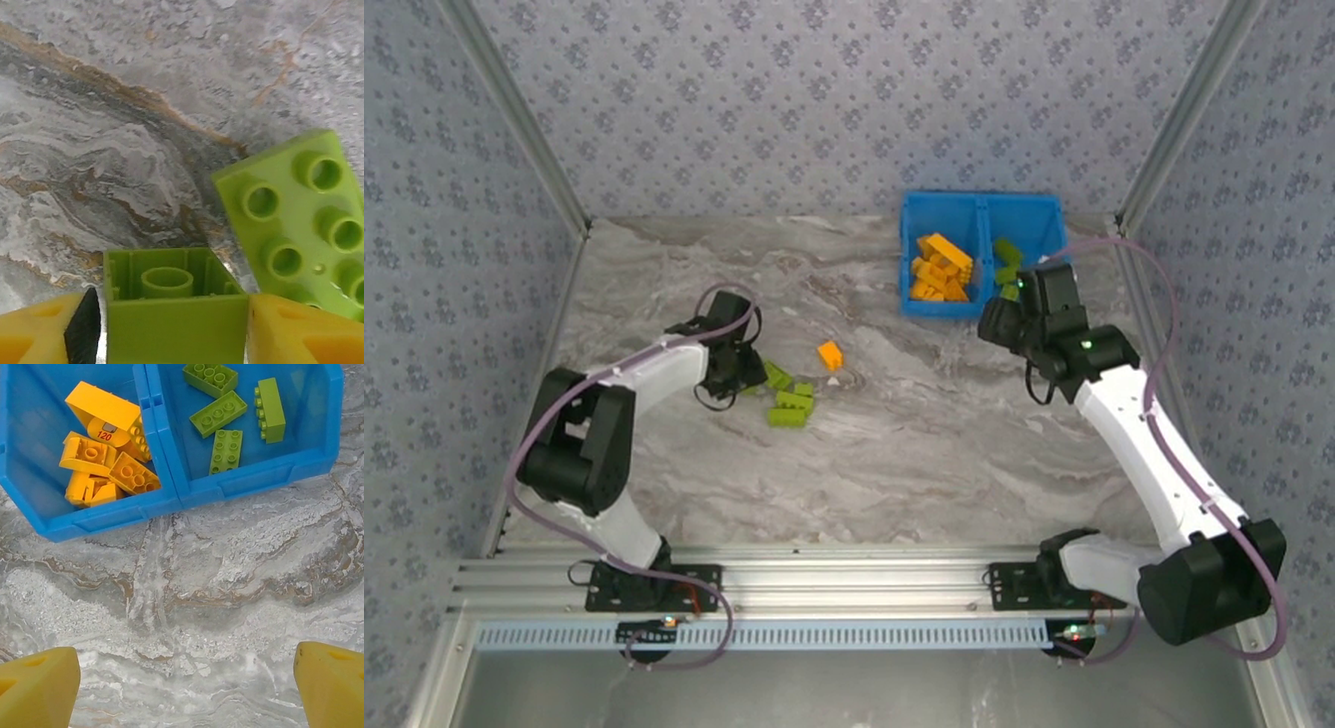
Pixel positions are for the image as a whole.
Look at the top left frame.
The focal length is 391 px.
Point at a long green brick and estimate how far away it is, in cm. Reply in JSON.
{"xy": [314, 226], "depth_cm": 9.5}
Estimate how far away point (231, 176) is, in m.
0.093
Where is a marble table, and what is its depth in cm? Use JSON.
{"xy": [39, 108], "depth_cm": 10.3}
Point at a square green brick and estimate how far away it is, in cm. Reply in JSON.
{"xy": [173, 319], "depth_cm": 8.4}
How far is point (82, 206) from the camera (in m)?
0.109
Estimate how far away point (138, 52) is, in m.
0.105
